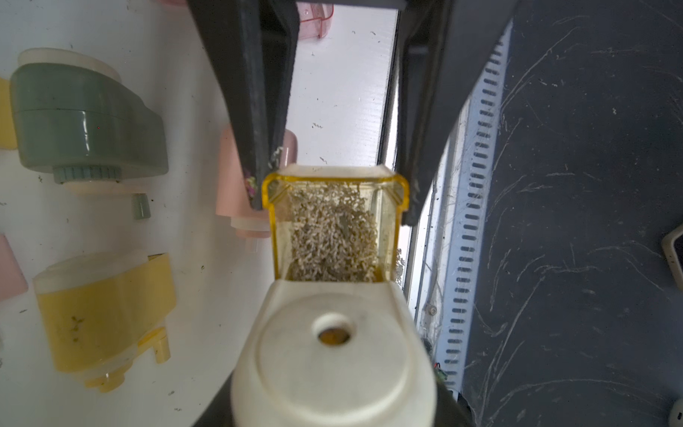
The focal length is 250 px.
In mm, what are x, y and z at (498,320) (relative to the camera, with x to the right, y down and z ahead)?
(181, 116, 297)

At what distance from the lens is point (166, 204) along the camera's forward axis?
0.23m

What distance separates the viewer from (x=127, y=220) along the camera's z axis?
0.22 m

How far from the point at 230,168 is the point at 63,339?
13.8 centimetres

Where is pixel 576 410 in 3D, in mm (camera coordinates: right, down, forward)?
(294, 230, 324)

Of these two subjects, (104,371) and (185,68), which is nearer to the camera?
(104,371)

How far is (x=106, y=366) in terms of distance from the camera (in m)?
0.16

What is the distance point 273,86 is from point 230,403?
0.283 feet

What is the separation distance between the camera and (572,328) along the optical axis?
31.7 centimetres

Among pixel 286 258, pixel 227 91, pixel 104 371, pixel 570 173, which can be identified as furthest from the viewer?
pixel 570 173

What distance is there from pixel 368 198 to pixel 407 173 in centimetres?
1.6

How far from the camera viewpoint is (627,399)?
0.34m

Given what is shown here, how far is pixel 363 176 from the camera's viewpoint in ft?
0.30

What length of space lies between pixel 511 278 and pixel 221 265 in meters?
0.32

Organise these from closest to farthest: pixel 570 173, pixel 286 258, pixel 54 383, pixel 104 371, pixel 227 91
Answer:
1. pixel 227 91
2. pixel 286 258
3. pixel 104 371
4. pixel 54 383
5. pixel 570 173

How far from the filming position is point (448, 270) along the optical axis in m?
0.28

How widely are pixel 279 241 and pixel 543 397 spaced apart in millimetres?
400

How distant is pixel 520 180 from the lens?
29.6cm

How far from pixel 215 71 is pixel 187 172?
0.659 feet

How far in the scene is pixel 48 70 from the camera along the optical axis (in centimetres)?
14.0

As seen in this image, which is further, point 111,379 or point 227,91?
point 111,379

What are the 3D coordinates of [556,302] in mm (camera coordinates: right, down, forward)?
(260, 101, 311)

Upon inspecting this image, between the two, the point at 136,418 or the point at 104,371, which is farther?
the point at 136,418
